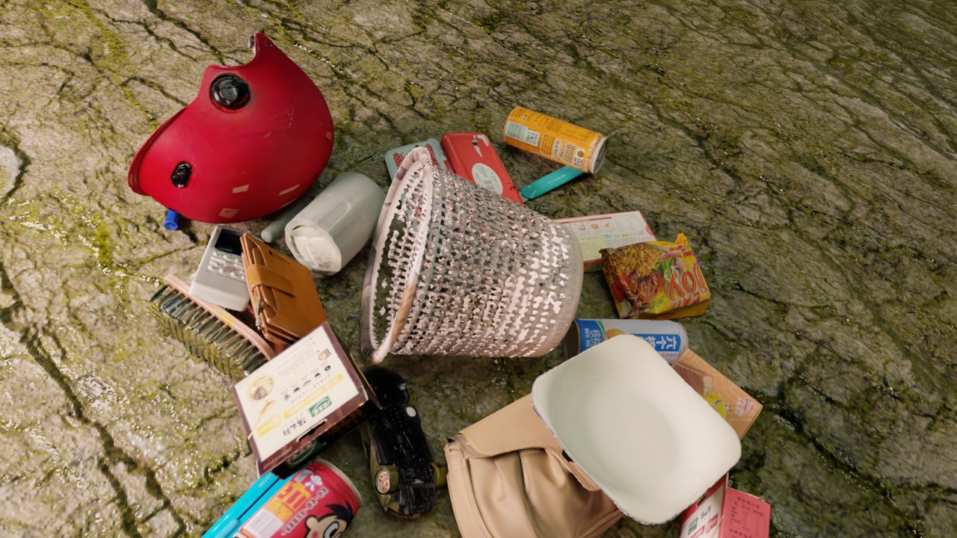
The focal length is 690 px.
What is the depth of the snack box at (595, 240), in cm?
90.8
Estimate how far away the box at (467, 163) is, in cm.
91.3
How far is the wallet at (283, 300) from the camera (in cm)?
71.5
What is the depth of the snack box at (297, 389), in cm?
63.6
